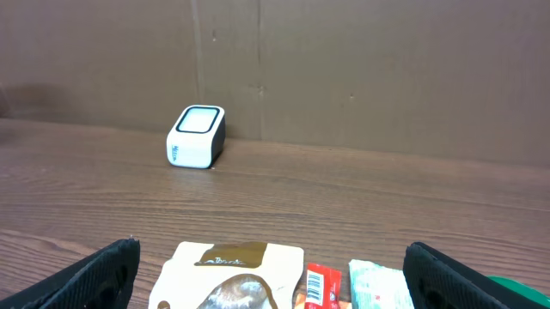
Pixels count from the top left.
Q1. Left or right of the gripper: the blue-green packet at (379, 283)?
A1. Right

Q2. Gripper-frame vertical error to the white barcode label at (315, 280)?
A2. Down by 14.3 cm

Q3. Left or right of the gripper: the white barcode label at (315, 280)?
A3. Right

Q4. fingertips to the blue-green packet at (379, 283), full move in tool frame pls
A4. Right by 10.4 cm, down by 15.7 cm and forward by 12.2 cm

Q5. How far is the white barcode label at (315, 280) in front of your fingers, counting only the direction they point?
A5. Roughly 11.4 cm

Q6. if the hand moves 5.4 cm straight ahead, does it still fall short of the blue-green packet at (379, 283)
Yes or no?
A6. Yes

